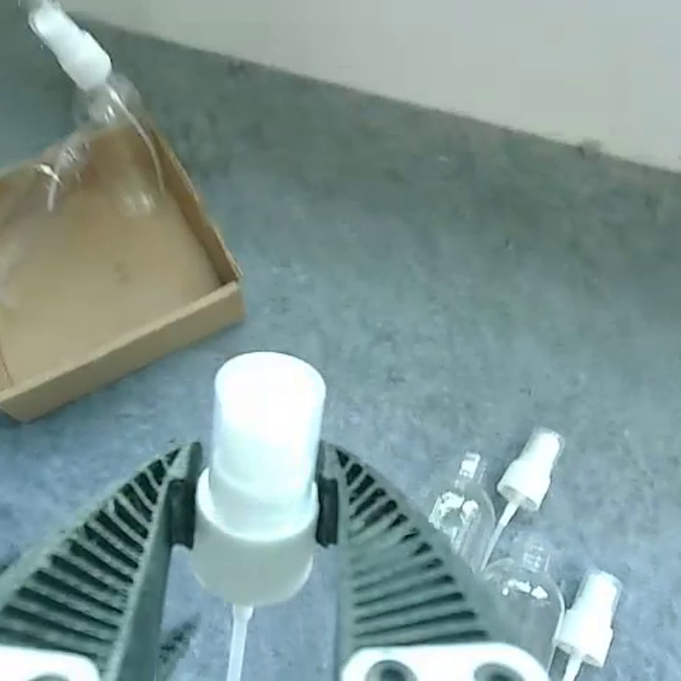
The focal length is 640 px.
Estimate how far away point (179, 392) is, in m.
0.39
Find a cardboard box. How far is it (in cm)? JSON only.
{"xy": [122, 291], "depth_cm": 42.2}
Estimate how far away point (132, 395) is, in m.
0.39
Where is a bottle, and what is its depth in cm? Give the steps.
Position in the image: (463, 514)
Endpoints: (436, 499), (494, 517)
Apparent span = sqrt((494 - 436)^2 + (517 - 499)^2) = 61 px
Real span ≈ 3.2 cm
Distance from the camera = focal length * real span / apparent span = 640 * 3.2 / 61 = 33.6 cm
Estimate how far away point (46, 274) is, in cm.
43.1
